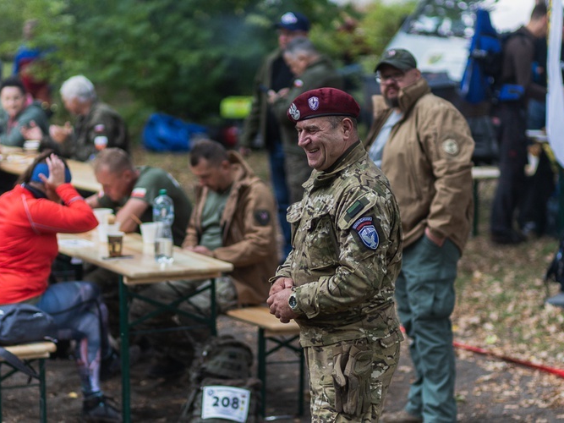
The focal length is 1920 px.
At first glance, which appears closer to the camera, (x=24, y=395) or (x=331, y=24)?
(x=24, y=395)

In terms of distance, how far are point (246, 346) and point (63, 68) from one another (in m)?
18.0

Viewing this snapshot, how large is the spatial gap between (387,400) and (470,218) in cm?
238

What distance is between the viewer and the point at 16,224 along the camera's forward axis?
36.3 feet

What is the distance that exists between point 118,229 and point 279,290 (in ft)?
16.9

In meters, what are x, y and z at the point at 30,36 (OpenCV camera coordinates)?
(-4.01, -2.79, 30.59)

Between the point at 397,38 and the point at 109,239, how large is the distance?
42.4 ft

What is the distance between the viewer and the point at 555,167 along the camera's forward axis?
2077 centimetres

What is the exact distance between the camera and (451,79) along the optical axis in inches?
879

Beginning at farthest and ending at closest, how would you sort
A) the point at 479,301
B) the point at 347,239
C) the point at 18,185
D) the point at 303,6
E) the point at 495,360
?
the point at 303,6 → the point at 479,301 → the point at 495,360 → the point at 18,185 → the point at 347,239

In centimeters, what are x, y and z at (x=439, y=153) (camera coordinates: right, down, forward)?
(86, -31, 1042)

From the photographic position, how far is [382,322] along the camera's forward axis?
7606mm

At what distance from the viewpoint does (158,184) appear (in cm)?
1333

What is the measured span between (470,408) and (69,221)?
2.96 m

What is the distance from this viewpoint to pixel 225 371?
37.2 feet

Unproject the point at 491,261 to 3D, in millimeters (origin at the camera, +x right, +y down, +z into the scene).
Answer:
(2072, 497, 18941)

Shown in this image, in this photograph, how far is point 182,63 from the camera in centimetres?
2900

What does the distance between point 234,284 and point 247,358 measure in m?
1.20

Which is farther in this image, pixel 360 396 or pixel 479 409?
pixel 479 409

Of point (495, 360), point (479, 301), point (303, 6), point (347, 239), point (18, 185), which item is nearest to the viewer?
point (347, 239)

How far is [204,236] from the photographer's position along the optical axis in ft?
43.9

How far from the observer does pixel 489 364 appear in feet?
45.5

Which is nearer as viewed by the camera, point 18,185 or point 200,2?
point 18,185
